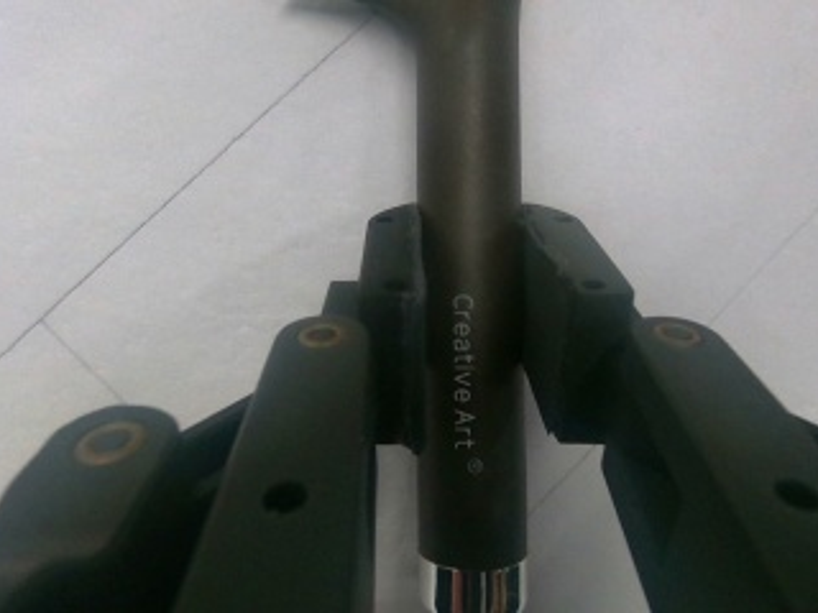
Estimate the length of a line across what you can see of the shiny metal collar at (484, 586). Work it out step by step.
True size ≈ 1.7 cm
Endpoints: (423, 586), (525, 586)
Apparent size = 525 − 423 = 102 px
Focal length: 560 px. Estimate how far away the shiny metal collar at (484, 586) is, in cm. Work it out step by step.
Distance = focal length × true size ÷ apparent size = 560 × 1.7 ÷ 102 = 9.3 cm
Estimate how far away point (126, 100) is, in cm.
10.7
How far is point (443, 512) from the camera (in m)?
0.092
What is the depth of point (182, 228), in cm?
10.7
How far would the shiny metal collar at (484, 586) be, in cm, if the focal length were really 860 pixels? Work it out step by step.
Distance = focal length × true size ÷ apparent size = 860 × 1.7 ÷ 102 = 14.3 cm
